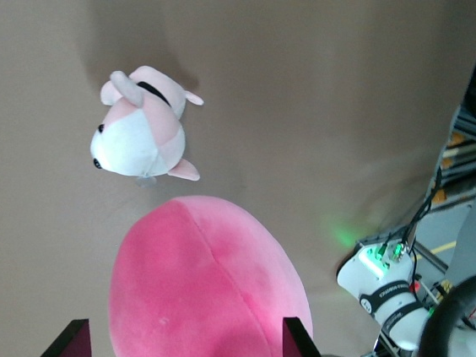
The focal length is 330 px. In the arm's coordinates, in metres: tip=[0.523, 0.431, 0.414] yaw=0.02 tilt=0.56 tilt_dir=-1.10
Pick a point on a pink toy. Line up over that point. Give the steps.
Pink toy: at (139, 139)
Going straight down, the gripper lands at: (134, 131)
Offset right in the picture: about 0.005 m
Offset up in the picture: about -0.008 m
Picture right, in the arm's axes = (cos(yaw), sin(yaw)) = (cos(0.02), sin(0.02)) = (1.000, 0.020)
Picture up, in the arm's axes = (-sin(yaw), cos(yaw)) = (-0.020, 1.000)
Move = offset right * picture right + offset up * picture up = 0.005 * (1.000, 0.020) + (-0.008) * (-0.020, 1.000) = (0.005, -0.008) m
Goal = tip + move = (0.523, 0.431) + (0.005, -0.008) = (0.528, 0.423) m
Length of the move = sqrt(0.005^2 + (-0.008)^2) = 0.009 m
Already lined up (within 0.02 m)? 0.009 < 0.02, so yes
